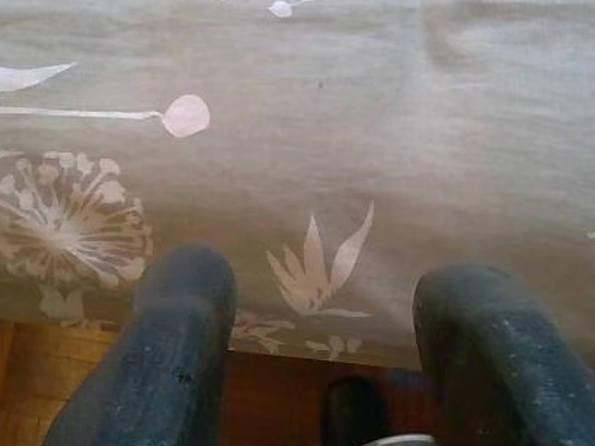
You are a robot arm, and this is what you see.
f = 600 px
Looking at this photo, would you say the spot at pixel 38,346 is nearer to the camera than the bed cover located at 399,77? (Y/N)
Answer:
N
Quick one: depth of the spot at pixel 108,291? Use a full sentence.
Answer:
In this image, the depth of the spot at pixel 108,291 is roughly 0.293 m.
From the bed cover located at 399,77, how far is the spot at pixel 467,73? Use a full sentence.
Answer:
The bed cover located at 399,77 and the spot at pixel 467,73 sit about 0.030 m from each other.
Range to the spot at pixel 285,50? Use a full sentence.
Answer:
The camera sees the spot at pixel 285,50 at a depth of 0.268 m.
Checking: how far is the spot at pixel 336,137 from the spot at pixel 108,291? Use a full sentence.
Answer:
The distance of the spot at pixel 336,137 from the spot at pixel 108,291 is about 0.137 m.
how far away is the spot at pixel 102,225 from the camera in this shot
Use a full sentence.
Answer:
Measured from the camera, the spot at pixel 102,225 is 0.275 m away.
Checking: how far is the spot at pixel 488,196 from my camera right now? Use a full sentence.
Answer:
Looking through the camera, the spot at pixel 488,196 is about 0.256 m away.
